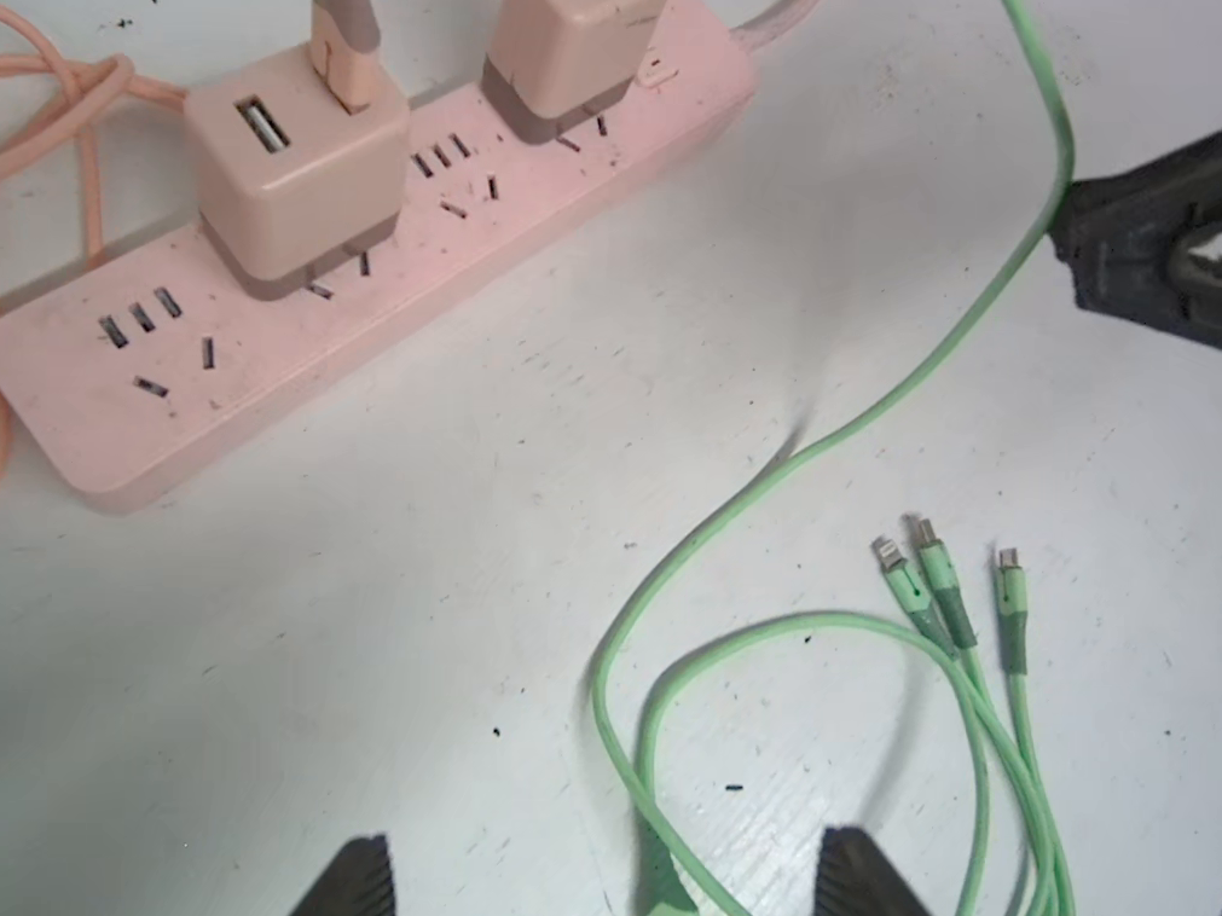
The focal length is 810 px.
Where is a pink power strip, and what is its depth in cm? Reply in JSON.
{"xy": [148, 365], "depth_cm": 18.2}
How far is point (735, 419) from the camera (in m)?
0.26
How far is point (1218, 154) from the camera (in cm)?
14.1
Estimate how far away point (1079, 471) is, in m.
0.30
